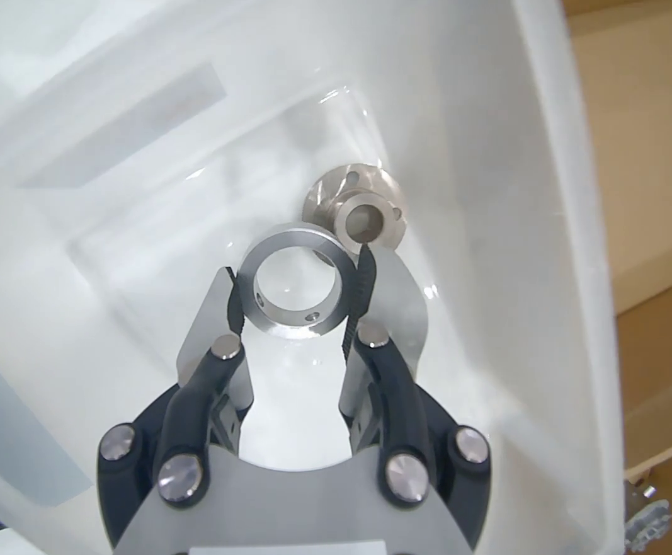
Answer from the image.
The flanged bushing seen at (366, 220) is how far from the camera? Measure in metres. 0.170 metres
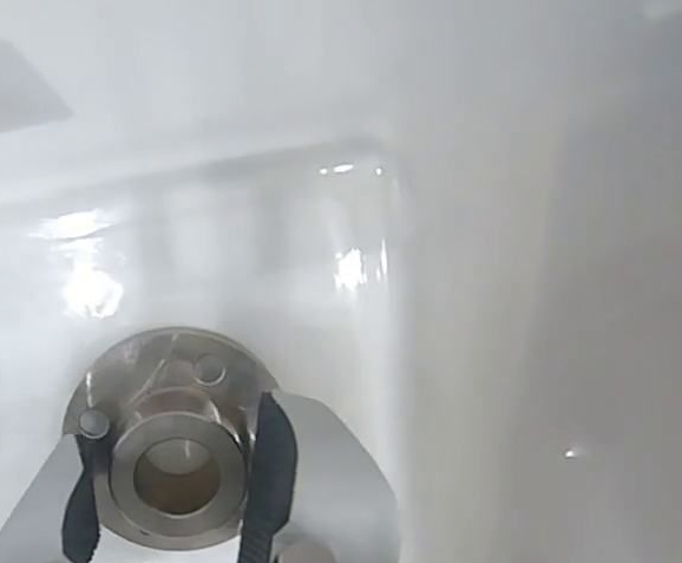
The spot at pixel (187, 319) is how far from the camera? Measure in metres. 0.138 metres
